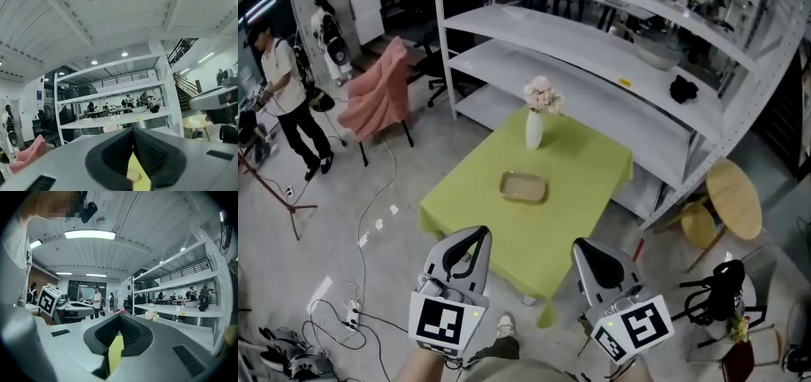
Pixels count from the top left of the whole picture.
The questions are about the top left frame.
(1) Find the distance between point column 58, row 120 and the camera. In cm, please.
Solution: It's 133.2 cm away.
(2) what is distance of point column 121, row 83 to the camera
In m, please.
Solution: About 7.594 m.
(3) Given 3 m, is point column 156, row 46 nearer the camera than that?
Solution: yes
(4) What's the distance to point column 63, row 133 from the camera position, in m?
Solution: 1.770 m.
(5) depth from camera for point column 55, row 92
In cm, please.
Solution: Roughly 137.0 cm from the viewpoint.
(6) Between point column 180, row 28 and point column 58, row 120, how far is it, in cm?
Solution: approx 349.4 cm
